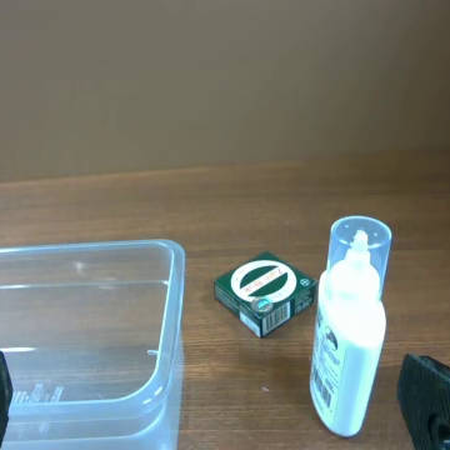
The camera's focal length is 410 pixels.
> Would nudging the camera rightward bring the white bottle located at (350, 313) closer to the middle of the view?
Yes.
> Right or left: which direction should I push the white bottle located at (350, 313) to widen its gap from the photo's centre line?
Right.
